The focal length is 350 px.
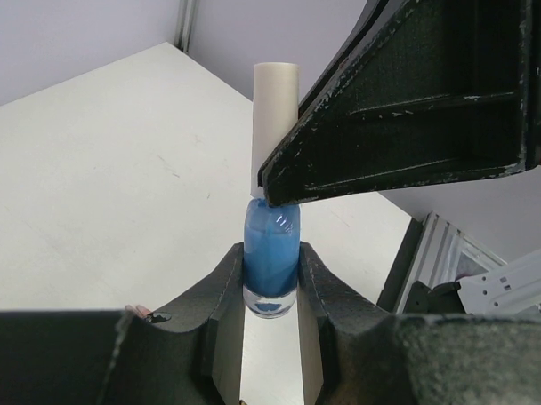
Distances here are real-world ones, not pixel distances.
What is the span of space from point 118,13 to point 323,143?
2.352 ft

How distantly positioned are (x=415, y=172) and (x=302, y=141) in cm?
3.8

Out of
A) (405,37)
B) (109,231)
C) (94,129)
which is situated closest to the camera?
(405,37)

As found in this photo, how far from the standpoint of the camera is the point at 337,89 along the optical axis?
0.103 metres

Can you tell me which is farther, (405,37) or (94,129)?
(94,129)

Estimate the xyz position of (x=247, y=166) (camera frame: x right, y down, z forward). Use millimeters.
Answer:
(-44, -70, 680)

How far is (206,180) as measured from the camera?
2.058 feet

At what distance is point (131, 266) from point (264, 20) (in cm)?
56.0

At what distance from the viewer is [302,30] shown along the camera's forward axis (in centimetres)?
70.6

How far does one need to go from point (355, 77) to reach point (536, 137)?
55mm

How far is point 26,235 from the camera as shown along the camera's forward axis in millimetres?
471

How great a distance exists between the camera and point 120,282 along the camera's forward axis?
1.563ft

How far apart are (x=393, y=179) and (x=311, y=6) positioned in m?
0.673

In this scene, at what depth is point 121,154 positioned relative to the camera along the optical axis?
0.600m

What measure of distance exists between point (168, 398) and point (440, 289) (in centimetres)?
52.4

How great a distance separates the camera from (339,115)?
10.6 cm

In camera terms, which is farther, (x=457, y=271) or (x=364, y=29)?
(x=457, y=271)

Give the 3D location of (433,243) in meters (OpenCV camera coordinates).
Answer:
(0.346, 0.088, 0.729)

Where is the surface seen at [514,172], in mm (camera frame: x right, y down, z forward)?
(74, -9, 103)

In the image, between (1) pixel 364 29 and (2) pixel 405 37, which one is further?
(1) pixel 364 29

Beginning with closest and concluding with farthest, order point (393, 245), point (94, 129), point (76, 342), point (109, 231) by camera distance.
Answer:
point (76, 342) → point (109, 231) → point (94, 129) → point (393, 245)

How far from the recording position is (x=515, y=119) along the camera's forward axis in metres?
0.099

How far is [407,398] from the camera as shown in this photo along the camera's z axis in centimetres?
3.4
